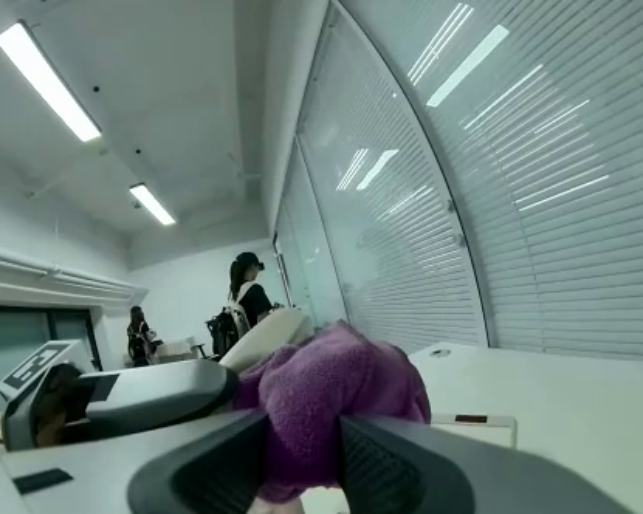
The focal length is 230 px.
Note to self: check how much farther the point at (x=323, y=308) is from the camera than the point at (x=364, y=245).
1.0 m
Which is nearer to us in this shot, the point at (x=479, y=225) or the point at (x=281, y=157)?
The point at (x=479, y=225)
Tell me which of the point at (x=186, y=383) and the point at (x=130, y=291) is more distant from the lens.
The point at (x=130, y=291)
dist the point at (x=323, y=308) to the point at (x=364, y=245)?
1.2 m
From where this photo was taken, how far away is the point at (x=318, y=276)?
2.1 m
Can you measure the point at (x=479, y=225) to the point at (x=281, y=157)?
2.2 m
